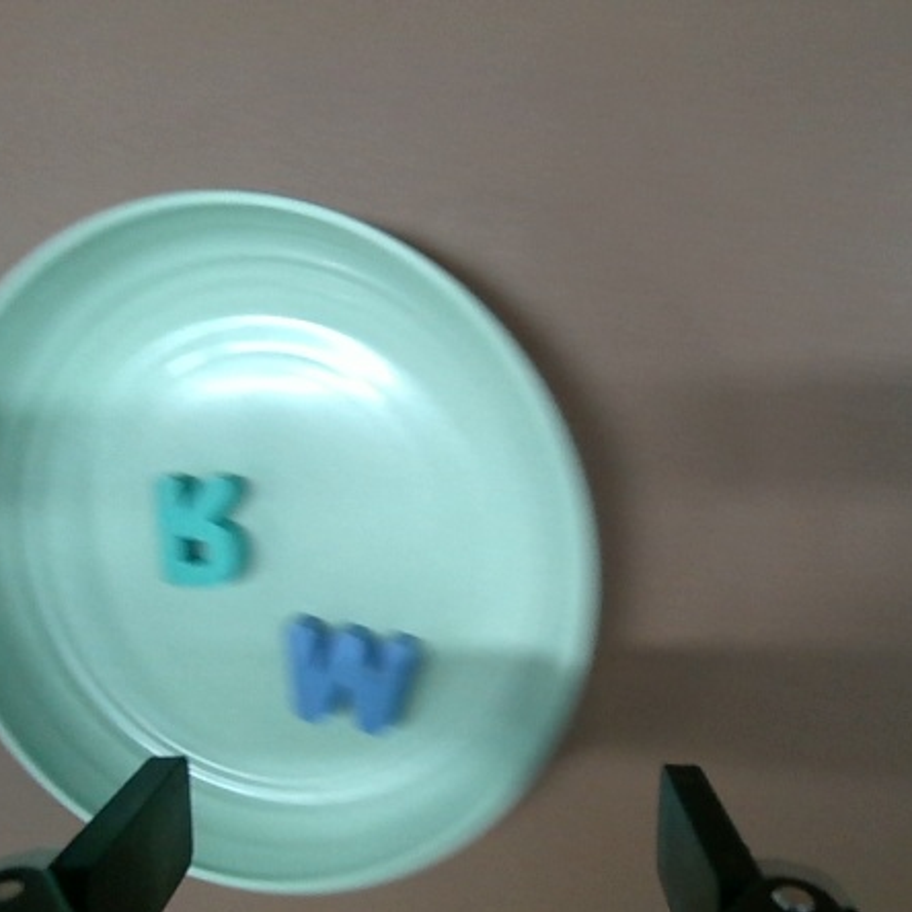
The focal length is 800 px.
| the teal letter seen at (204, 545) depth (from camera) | 24.2cm |
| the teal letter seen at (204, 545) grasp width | 2.5cm |
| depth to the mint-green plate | 22.7cm |
